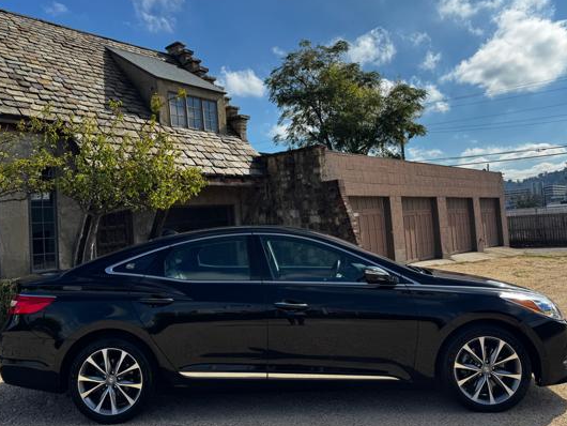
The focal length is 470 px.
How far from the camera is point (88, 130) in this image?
810 cm

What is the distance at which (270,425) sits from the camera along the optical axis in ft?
12.4

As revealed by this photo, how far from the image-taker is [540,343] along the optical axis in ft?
12.8

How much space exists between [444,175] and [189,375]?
18.6m

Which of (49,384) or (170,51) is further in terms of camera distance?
(170,51)

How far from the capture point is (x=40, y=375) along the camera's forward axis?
12.8 ft

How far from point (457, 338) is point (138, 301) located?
2662mm

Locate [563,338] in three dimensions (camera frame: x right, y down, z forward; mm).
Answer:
(2321, 1041, 3947)

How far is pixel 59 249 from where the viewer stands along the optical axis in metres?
9.71

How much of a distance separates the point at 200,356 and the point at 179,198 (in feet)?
19.0

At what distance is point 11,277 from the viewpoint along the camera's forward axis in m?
8.94

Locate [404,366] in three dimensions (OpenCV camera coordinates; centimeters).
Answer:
(100, 126, 389)

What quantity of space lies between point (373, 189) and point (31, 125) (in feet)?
34.9

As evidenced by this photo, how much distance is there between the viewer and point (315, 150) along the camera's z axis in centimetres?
1302

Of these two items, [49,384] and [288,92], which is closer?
[49,384]

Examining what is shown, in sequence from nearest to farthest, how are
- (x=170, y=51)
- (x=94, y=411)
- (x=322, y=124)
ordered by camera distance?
(x=94, y=411) → (x=170, y=51) → (x=322, y=124)

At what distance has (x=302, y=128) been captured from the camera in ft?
101

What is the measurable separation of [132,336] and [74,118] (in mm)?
7692

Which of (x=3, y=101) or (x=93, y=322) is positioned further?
(x=3, y=101)

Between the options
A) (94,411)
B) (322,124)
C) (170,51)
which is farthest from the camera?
(322,124)

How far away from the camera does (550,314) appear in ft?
13.1

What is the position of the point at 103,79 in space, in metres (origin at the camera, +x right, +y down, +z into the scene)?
(-4.89, -3.61, 12.53)

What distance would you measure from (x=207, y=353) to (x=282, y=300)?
0.76 m
